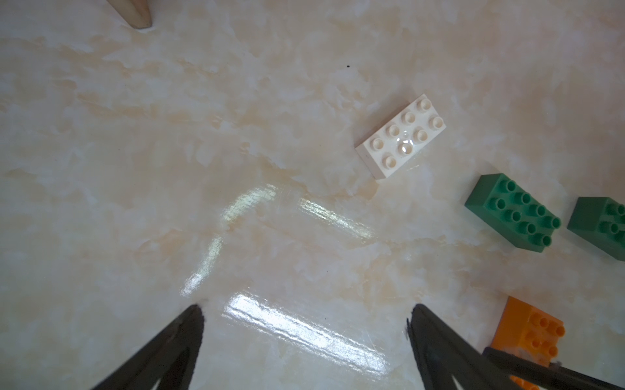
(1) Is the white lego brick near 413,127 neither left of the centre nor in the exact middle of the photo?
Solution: yes
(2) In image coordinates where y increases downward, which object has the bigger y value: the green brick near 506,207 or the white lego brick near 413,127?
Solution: the green brick
